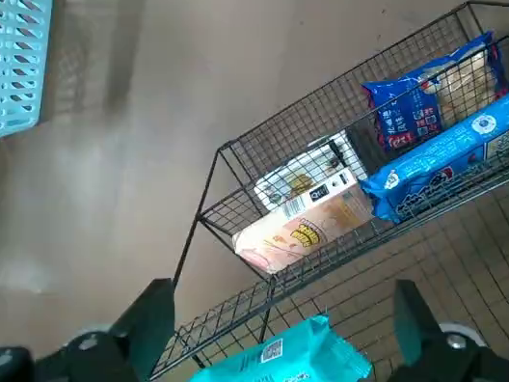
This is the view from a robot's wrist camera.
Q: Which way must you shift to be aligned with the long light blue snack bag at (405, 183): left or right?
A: Should be right.
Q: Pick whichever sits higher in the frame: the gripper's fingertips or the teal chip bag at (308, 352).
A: The gripper's fingertips are higher in the frame.
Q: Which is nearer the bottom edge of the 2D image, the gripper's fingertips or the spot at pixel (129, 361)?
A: The spot at pixel (129, 361) is closer to the bottom edge than the gripper's fingertips.
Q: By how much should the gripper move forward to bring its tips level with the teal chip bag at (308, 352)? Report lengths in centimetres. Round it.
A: I'd say 7 centimetres.
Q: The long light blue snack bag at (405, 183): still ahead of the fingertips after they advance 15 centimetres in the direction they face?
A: Yes
